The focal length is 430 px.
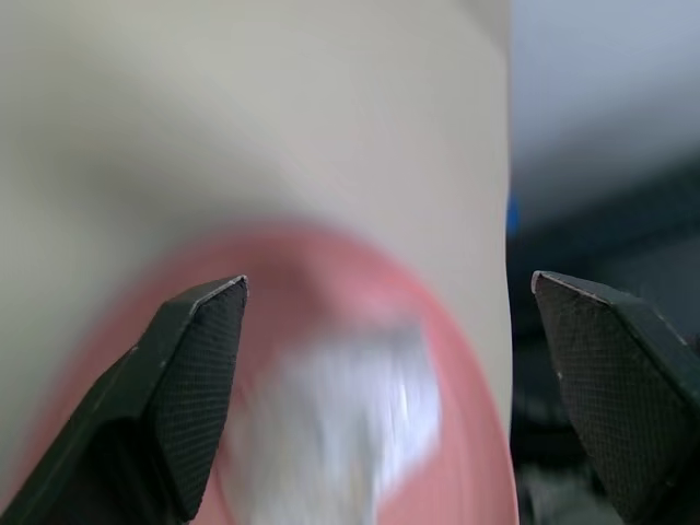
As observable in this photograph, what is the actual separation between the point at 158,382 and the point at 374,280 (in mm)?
148

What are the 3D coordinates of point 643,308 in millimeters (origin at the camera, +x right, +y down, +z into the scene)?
(50, 8, 71)

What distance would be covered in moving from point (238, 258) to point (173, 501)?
104 mm

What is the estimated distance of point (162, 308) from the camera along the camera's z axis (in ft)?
0.241

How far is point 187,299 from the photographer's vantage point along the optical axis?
0.076 m

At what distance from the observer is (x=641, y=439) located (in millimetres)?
66

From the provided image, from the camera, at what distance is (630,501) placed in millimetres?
68

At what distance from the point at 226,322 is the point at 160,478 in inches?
1.25

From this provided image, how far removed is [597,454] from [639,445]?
0.040 feet

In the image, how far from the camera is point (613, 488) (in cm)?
7.2

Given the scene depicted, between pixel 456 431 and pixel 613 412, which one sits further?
pixel 456 431

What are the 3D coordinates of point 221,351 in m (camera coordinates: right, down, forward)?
(-0.024, 0.017, 0.083)

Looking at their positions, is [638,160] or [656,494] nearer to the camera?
[656,494]

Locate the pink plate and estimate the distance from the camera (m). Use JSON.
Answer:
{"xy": [327, 286], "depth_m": 0.182}

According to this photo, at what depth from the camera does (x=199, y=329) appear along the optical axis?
0.238 feet

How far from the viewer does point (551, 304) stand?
0.302 feet

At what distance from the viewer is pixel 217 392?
0.265 feet

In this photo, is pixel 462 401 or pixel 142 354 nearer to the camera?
pixel 142 354
